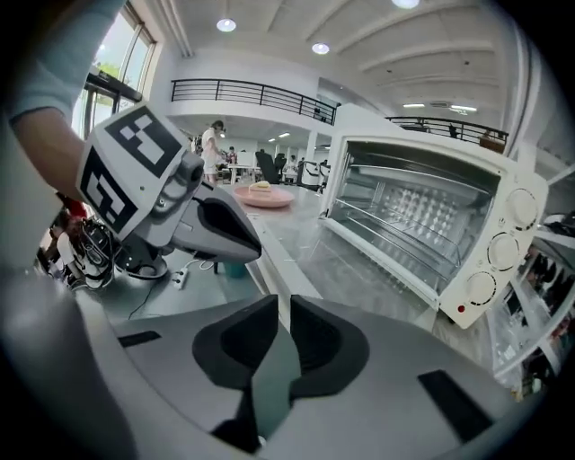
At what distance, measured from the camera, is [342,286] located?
198 millimetres

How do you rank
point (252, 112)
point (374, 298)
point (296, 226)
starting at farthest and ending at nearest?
1. point (252, 112)
2. point (296, 226)
3. point (374, 298)

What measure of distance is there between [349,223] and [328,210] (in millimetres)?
86

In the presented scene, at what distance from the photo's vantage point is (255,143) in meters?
4.852

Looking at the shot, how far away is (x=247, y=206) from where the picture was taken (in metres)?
0.459

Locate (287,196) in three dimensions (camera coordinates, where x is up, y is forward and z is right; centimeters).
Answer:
(12.9, 54.3, 0.4)

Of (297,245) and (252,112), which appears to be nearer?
(297,245)

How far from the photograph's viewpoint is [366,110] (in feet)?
9.637

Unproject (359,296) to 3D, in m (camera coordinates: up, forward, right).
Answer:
(-0.104, 0.181, 0.113)

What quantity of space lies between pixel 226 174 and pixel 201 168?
408.1cm

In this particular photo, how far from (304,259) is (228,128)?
230.93 inches

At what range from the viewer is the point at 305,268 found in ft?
0.742

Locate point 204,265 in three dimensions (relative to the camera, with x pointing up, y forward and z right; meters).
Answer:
(-0.325, 1.057, -0.710)

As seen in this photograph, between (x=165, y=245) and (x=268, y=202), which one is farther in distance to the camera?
(x=268, y=202)

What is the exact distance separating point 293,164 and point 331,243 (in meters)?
5.398

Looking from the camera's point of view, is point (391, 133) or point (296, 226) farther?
point (296, 226)

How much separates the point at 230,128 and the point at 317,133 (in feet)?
10.596

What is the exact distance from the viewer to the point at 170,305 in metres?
0.664

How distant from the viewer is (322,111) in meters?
4.007

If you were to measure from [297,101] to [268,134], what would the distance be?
159.4 cm

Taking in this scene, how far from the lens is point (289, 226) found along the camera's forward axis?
0.359 meters

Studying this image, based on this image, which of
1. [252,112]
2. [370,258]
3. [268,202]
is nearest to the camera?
[370,258]

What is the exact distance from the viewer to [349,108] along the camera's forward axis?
335.9 centimetres
